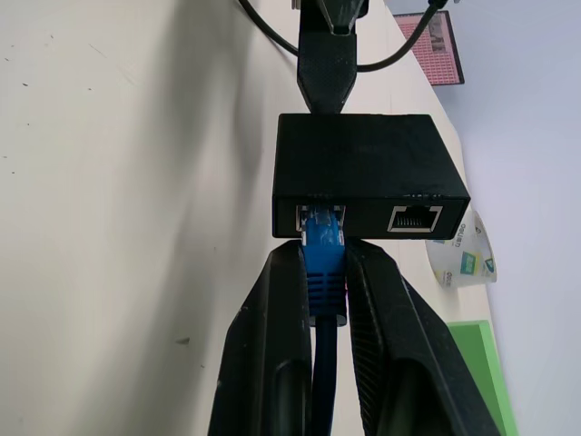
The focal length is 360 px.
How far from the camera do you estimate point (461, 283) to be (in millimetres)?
439

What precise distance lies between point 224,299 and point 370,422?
0.396 feet

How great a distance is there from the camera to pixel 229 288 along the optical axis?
7.16 inches

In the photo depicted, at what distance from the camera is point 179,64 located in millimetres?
196

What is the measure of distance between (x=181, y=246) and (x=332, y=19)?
4.70 inches

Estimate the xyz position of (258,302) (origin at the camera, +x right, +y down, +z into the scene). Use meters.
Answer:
(-0.006, 0.017, 0.073)

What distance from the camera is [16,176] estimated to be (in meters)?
0.119

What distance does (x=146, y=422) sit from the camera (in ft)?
0.429

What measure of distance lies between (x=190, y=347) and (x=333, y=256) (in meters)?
0.095

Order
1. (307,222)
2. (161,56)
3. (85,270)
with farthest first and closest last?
(161,56) > (85,270) > (307,222)

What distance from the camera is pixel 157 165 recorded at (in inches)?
6.54

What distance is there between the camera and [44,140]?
0.423 ft

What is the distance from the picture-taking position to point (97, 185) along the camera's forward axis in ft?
0.461

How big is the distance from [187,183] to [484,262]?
1.229ft

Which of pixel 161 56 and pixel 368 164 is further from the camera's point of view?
pixel 161 56

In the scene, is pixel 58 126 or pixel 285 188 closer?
pixel 285 188

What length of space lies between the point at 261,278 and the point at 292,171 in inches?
1.63

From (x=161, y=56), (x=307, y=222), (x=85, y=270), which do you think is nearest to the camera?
(x=307, y=222)

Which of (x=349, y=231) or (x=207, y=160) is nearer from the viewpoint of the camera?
(x=349, y=231)

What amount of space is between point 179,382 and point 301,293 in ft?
0.336

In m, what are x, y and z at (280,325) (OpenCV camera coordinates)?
(-0.001, 0.020, 0.065)

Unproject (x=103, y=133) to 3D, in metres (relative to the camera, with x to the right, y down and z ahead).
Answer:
(-0.076, -0.035, 0.148)

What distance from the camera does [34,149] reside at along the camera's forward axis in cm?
12.5
